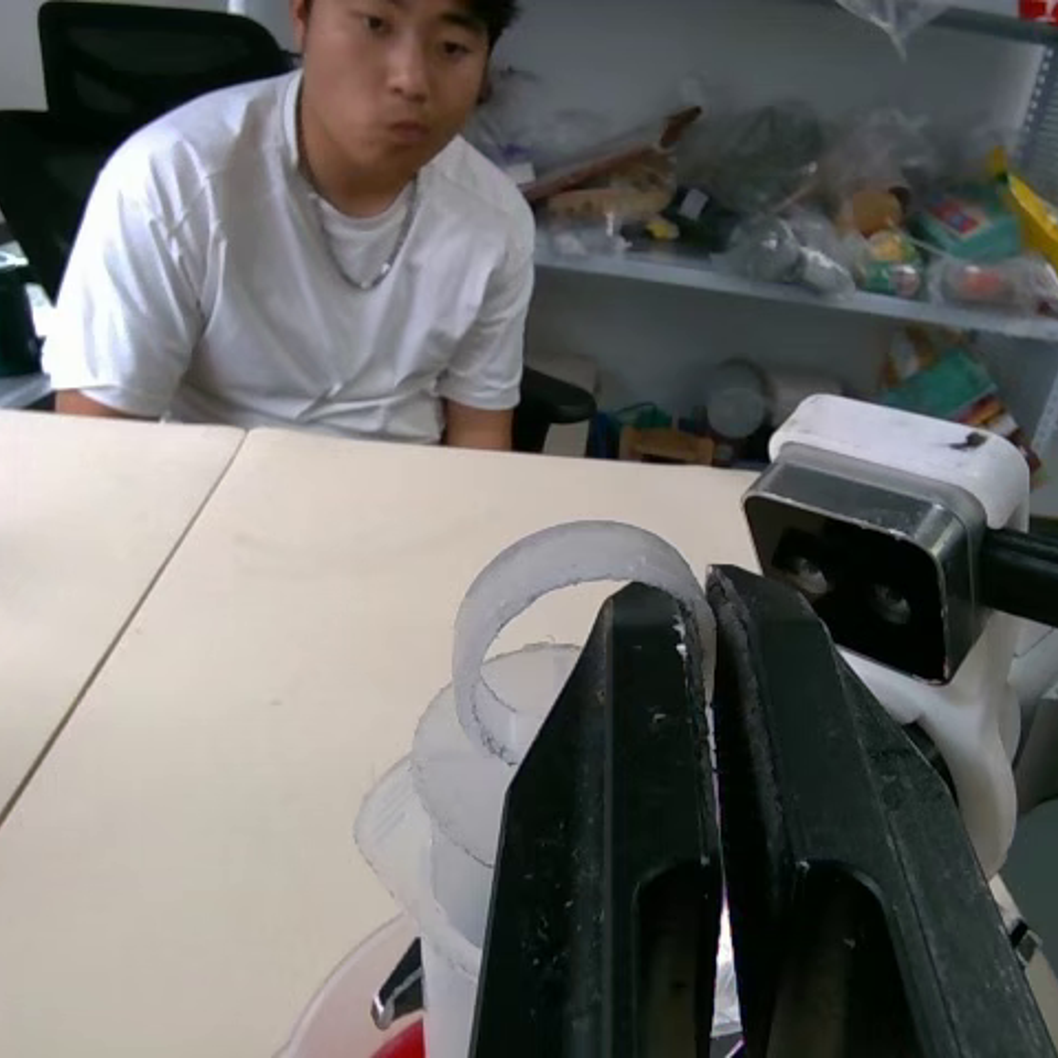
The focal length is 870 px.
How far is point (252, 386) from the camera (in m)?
0.860
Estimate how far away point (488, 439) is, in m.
0.969
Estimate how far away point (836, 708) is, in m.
0.071
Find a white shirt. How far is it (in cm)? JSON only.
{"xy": [206, 307], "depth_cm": 81.0}
